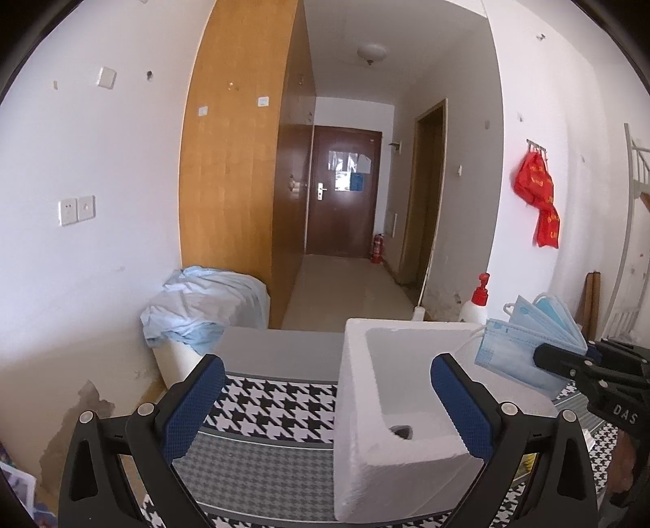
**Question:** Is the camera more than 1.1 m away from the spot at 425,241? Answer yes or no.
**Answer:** Yes

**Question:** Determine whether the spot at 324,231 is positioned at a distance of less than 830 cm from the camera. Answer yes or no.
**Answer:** Yes

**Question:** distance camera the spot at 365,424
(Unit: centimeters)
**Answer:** It's roughly 14.0 cm from the lens.

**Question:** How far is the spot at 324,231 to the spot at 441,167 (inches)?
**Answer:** Approximately 88.8 in.

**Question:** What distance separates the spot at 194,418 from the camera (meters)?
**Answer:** I'd estimate 0.074 m.

